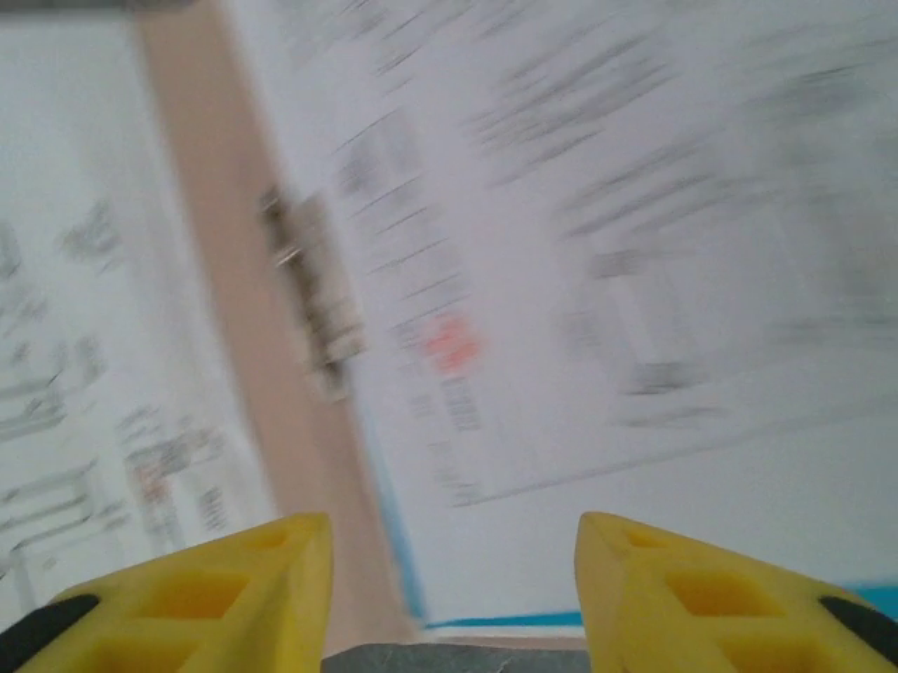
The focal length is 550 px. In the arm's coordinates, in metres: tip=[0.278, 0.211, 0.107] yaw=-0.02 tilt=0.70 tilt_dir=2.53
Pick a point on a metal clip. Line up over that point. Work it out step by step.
Metal clip: pixel (310, 269)
Spot straight below the gripper: (627, 423)
Gap right in the image ≈ -0.136 m
Gap up in the image ≈ 0.048 m
Image right, in the arm's axes = (cos(yaw), sin(yaw)) = (cos(-0.02), sin(-0.02)) = (1.000, -0.020)
Image up, in the arm's axes = (-sin(yaw), cos(yaw)) = (0.020, 1.000)
Move = gap right × image right + gap up × image up = -0.136 × (1.000, -0.020) + 0.048 × (0.020, 1.000) = (-0.135, 0.051) m
Goal = tip + move = (0.278, 0.211) + (-0.135, 0.051) = (0.143, 0.262) m
Length of the move = √((-0.135)² + 0.051²) = 0.144 m
Lined up before the move (within 0.02 m)? 0.144 ≥ 0.02, so no
